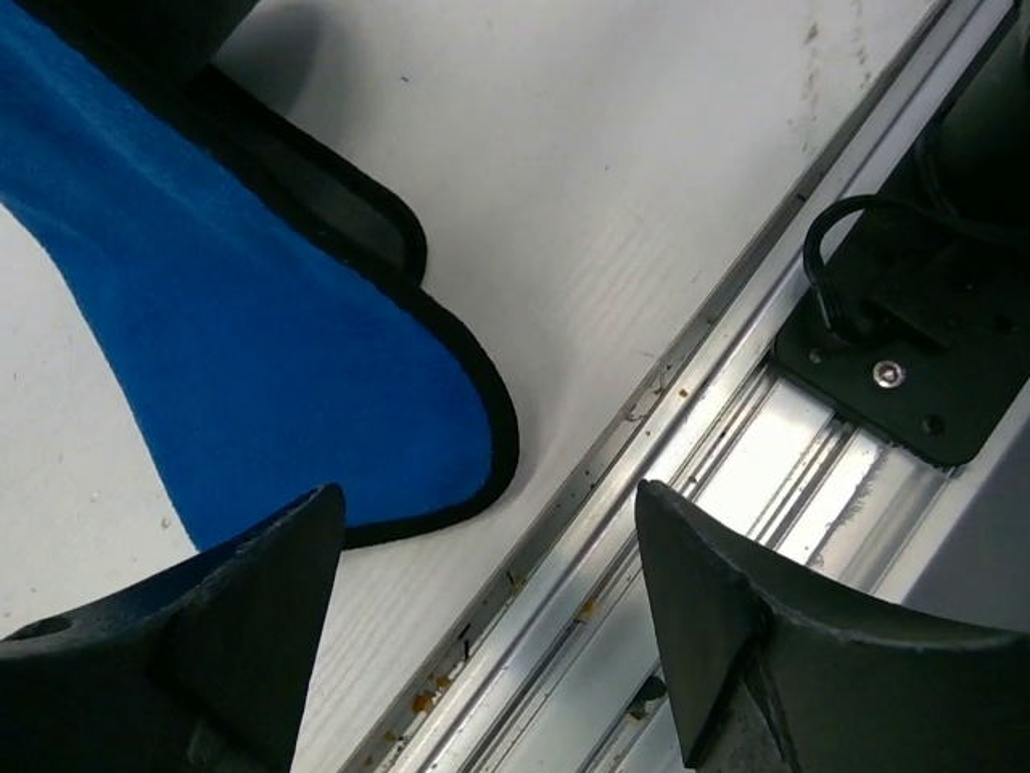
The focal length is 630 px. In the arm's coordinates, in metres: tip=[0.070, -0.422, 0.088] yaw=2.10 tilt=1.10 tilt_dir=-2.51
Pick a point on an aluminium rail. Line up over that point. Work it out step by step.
Aluminium rail: at (757, 453)
Going straight down, the gripper lands at: (542, 513)
Gap right in the picture ≈ 0.074 m
Gap up in the picture ≈ 0.018 m
Picture right, in the arm's axes = (cos(yaw), sin(yaw)) = (cos(2.10), sin(2.10)) = (-0.505, 0.863)
Picture up, in the arm's axes = (-sin(yaw), cos(yaw)) = (-0.863, -0.505)
Move = gap right × picture right + gap up × picture up = 0.074 × (-0.505, 0.863) + 0.018 × (-0.863, -0.505) = (-0.053, 0.055) m
Goal = tip + move = (0.070, -0.422) + (-0.053, 0.055) = (0.017, -0.367) m
Length of the move = √((-0.053)² + 0.055²) = 0.076 m
Lined up to begin with (within 0.02 m)? 0.076 ≥ 0.02, so no
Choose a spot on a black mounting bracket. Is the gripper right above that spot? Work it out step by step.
Black mounting bracket: at (902, 363)
Going straight down, the gripper lands at: (542, 513)
Gap right in the picture ≈ 0.120 m
Gap up in the picture ≈ 0.045 m
Picture right, in the arm's axes = (cos(yaw), sin(yaw)) = (cos(2.10), sin(2.10)) = (-0.505, 0.863)
Picture up, in the arm's axes = (-sin(yaw), cos(yaw)) = (-0.863, -0.505)
Move = gap right × picture right + gap up × picture up = 0.120 × (-0.505, 0.863) + 0.045 × (-0.863, -0.505) = (-0.099, 0.081) m
Goal = tip + move = (0.070, -0.422) + (-0.099, 0.081) = (-0.029, -0.341) m
Length of the move = √((-0.099)² + 0.081²) = 0.128 m
Lined up (within 0.02 m)? 0.128 ≥ 0.02, so no
